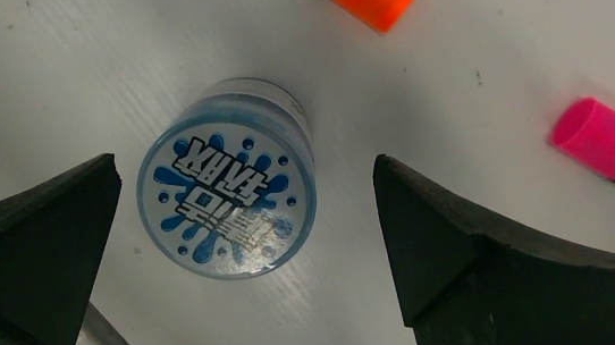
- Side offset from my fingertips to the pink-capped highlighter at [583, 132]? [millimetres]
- 147 mm right
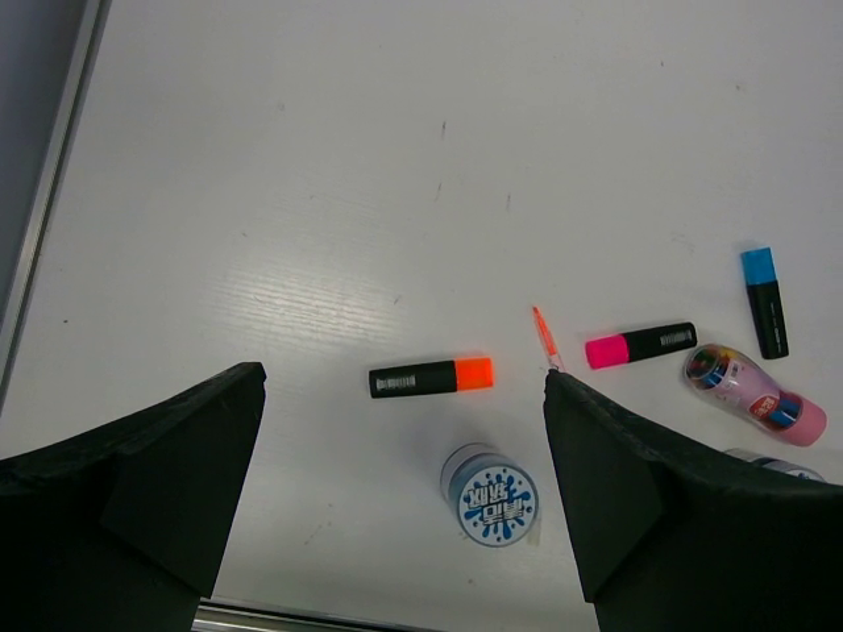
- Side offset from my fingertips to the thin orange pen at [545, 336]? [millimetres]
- 115 mm right
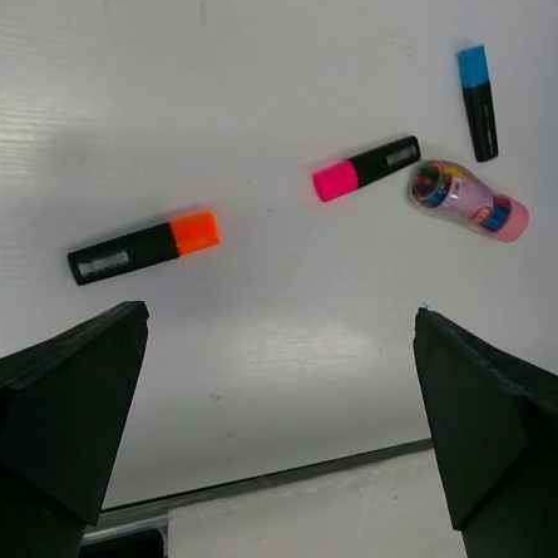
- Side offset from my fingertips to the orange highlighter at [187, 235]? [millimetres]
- 75 mm left
